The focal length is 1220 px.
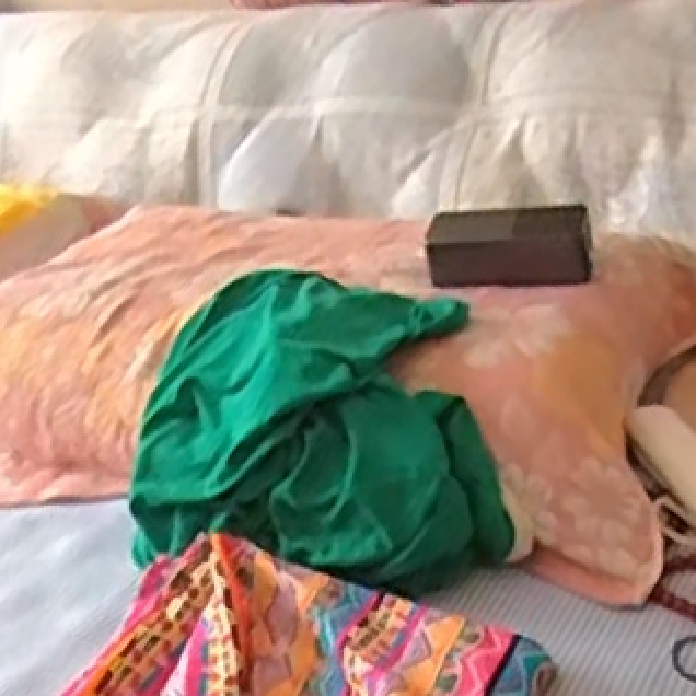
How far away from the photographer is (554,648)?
0.754 m

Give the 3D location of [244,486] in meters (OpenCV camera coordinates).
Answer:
(-0.068, 0.091, 0.822)

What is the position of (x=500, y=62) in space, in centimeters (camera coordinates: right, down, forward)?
(15.5, -29.2, 122.7)

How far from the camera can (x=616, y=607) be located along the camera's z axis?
30.46 inches

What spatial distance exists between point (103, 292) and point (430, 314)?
1.059ft

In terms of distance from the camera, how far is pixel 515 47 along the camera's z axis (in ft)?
3.971

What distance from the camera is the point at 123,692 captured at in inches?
28.41

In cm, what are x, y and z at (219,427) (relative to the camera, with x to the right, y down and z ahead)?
(-9.0, 5.6, 87.0)

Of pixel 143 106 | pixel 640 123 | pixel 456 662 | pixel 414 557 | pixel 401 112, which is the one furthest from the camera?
pixel 143 106

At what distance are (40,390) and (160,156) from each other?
44.8 centimetres

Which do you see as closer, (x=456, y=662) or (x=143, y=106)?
(x=456, y=662)

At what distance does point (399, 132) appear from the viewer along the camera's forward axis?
48.13 inches

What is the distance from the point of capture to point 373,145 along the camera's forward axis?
1.243 metres

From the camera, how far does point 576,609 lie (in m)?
0.780

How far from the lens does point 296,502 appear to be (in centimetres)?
81.6

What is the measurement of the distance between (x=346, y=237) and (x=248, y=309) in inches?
7.91

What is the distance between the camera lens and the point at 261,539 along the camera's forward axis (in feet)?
2.702

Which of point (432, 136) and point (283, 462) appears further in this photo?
point (432, 136)

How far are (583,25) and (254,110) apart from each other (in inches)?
14.82

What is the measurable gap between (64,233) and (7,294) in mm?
212

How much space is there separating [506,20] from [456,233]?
1.270 feet

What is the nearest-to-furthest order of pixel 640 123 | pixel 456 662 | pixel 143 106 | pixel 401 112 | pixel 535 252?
pixel 456 662 < pixel 535 252 < pixel 640 123 < pixel 401 112 < pixel 143 106

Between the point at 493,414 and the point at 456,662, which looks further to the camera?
the point at 493,414
